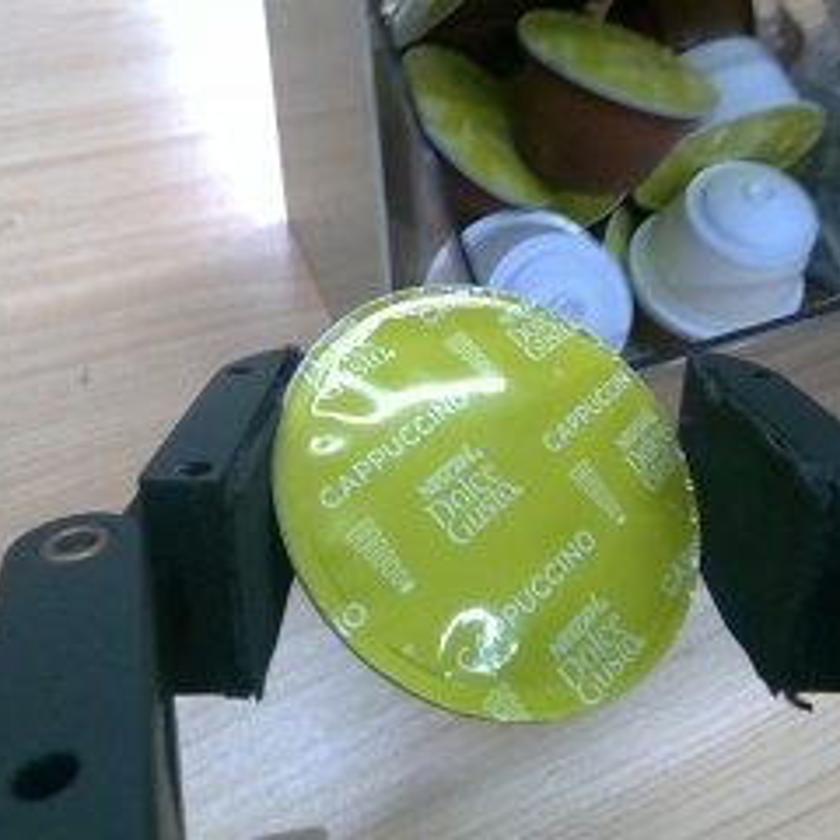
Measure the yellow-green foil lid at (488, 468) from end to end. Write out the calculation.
Real size ~ 4.5 cm
Edge pixels: (488, 292), (488, 715)
Size in the image = 715 - 292 = 423 px
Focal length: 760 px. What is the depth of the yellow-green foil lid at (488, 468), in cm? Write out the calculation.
Distance = focal length * real size / size in the image = 760 * 4.5 / 423 = 8.1 cm
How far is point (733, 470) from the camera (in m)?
0.09
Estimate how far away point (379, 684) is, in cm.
19.3
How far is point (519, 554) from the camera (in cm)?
7.8
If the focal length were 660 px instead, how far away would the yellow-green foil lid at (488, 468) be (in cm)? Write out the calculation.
Distance = focal length * real size / size in the image = 660 * 4.5 / 423 = 7.0 cm
